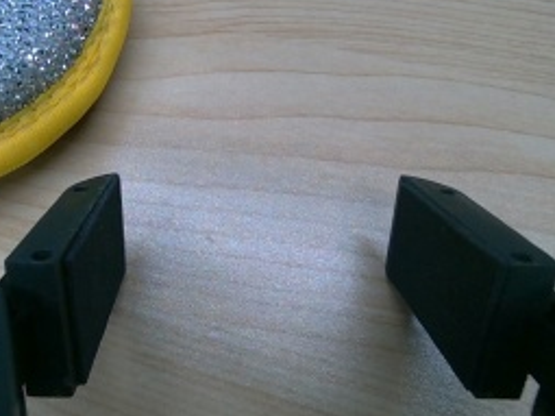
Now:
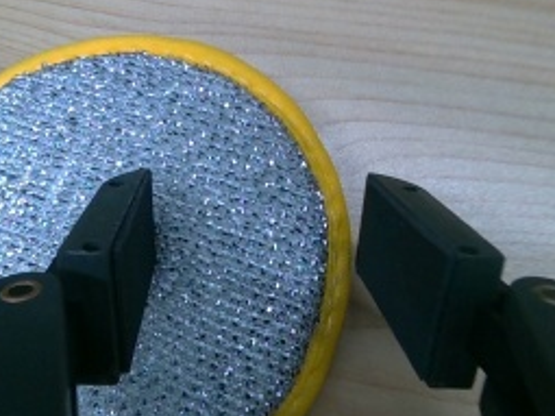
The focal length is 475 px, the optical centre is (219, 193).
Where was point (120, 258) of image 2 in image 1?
on the gripper
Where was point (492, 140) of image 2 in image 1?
out of view
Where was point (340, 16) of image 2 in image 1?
out of view
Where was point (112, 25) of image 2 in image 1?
out of view
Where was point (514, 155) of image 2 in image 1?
out of view
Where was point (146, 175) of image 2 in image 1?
on the gripper
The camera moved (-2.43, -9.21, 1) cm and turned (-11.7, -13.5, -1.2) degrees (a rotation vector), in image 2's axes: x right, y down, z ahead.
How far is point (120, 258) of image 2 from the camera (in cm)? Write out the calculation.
Same point in image 1: it moves with the camera, so can't triangulate
Estimated depth: about 7.1 cm
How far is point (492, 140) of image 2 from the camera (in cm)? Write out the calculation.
Same point in image 1: out of view, so can't triangulate
Estimated depth: about 12.5 cm
